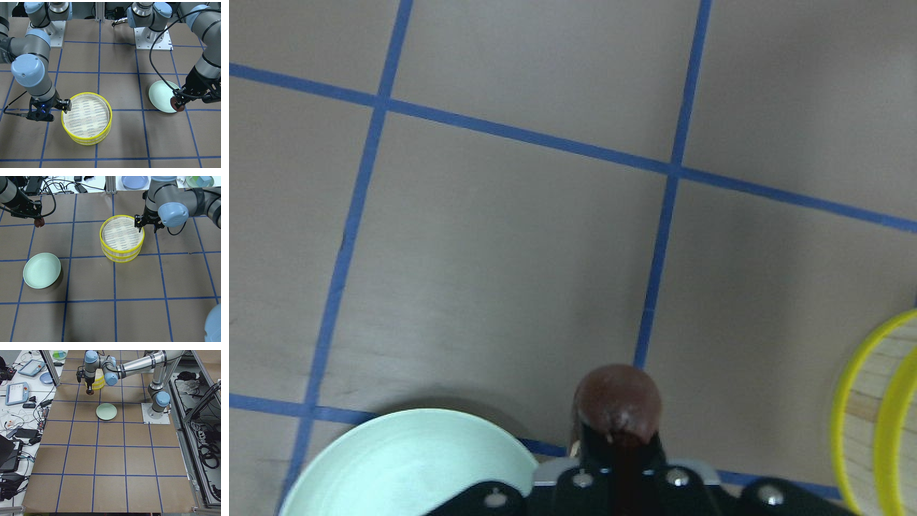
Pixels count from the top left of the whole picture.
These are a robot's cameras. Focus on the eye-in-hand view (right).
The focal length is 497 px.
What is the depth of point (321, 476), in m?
0.352
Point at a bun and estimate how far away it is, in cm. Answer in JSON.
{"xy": [616, 400], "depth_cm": 15.5}
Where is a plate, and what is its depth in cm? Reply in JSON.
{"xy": [406, 463], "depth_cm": 37.4}
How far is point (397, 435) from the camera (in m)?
0.365
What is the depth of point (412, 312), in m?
0.384
